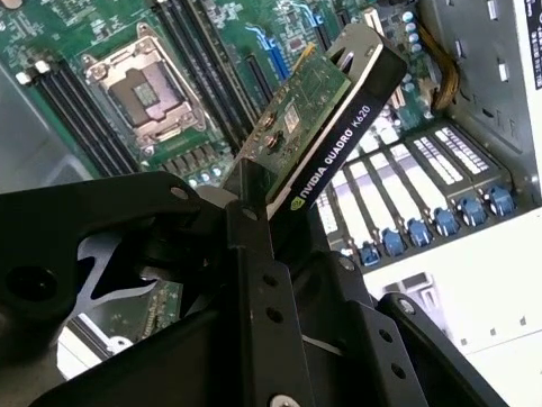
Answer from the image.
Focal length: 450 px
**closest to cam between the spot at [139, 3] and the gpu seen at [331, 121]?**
the gpu seen at [331, 121]

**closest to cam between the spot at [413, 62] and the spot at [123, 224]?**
the spot at [123, 224]

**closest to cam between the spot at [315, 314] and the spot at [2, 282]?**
the spot at [2, 282]

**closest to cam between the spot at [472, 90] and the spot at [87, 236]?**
the spot at [87, 236]

